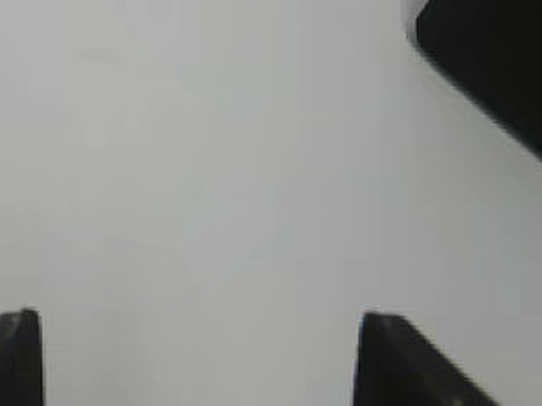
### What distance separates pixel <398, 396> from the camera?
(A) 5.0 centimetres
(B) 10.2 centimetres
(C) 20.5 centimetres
B

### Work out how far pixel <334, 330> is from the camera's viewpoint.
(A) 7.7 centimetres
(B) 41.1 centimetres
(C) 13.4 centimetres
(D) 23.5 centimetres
B

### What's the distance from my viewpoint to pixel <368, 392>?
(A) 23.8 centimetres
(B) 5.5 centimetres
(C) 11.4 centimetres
C

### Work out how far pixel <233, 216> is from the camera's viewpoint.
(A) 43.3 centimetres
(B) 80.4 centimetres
A

